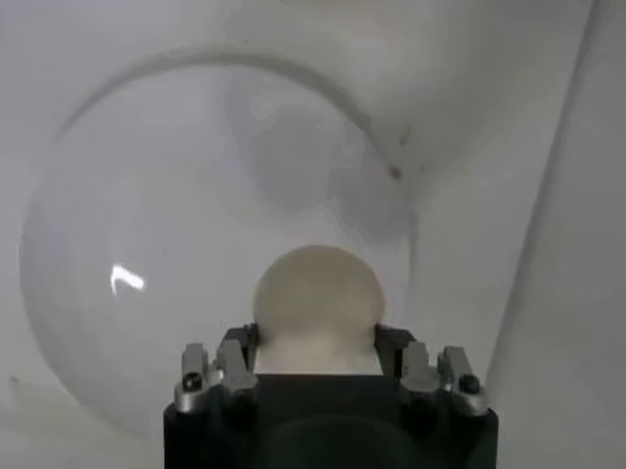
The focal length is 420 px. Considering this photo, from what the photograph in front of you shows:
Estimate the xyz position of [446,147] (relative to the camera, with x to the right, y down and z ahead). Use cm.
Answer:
(12.3, -8.1, 39.6)

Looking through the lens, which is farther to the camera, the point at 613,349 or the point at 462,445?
the point at 613,349

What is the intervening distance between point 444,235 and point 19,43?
39.4cm

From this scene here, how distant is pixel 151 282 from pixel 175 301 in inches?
1.01

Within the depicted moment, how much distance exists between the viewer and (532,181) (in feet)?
1.352

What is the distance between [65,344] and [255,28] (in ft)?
0.995

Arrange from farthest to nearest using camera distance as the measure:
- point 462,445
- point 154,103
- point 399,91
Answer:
1. point 399,91
2. point 154,103
3. point 462,445

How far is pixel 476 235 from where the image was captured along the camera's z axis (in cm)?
40.5

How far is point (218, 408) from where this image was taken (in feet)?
0.479

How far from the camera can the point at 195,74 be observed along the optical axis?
32.7 cm

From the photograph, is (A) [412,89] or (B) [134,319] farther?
(A) [412,89]

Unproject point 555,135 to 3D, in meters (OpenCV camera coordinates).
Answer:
(0.232, -0.095, 0.415)

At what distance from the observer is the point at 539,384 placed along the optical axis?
0.399m

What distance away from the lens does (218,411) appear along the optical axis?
0.475 feet

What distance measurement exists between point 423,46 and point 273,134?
0.164 meters

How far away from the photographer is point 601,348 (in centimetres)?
36.0

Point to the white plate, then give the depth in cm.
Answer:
(126, 293), 34.1 cm

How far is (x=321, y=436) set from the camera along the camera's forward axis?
13.3cm
